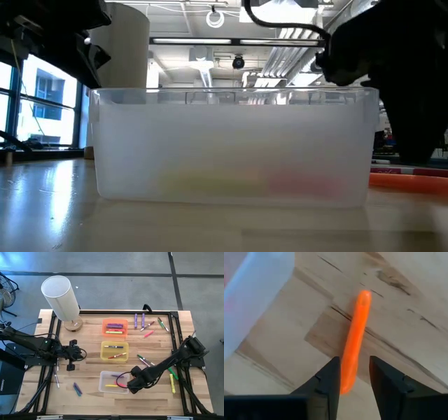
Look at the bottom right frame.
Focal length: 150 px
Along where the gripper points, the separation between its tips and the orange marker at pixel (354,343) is 15 mm.
